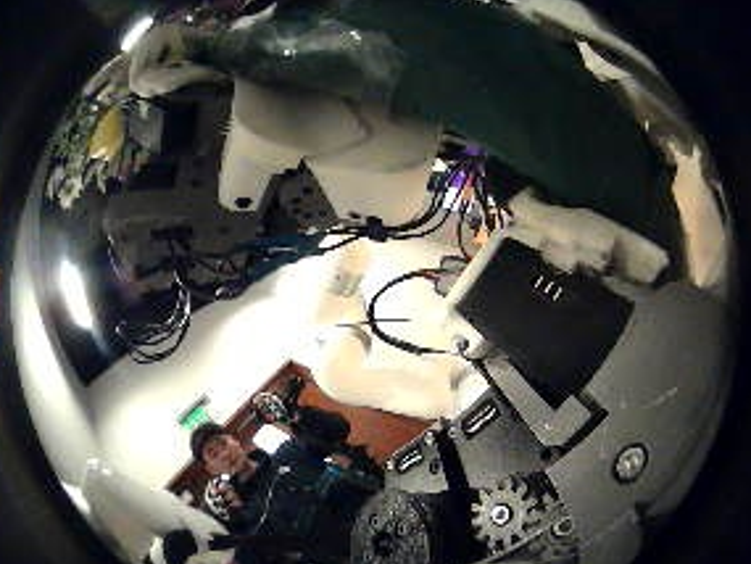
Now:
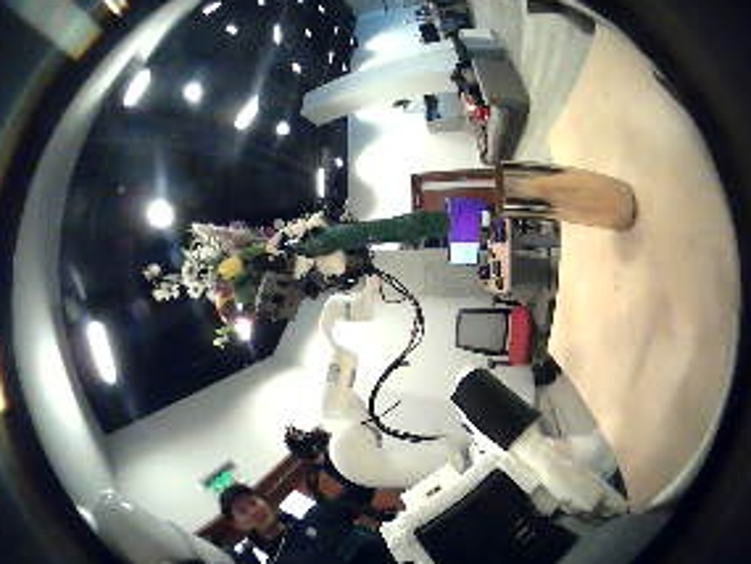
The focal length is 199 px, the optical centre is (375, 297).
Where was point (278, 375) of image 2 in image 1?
[254, 305]
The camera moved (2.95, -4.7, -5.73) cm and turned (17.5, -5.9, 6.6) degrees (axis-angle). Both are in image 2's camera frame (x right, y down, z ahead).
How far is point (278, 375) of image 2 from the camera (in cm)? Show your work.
Same point in image 1: (254, 305)
Lens distortion: too large to triangulate
Depth by eye ~ 220.1 cm
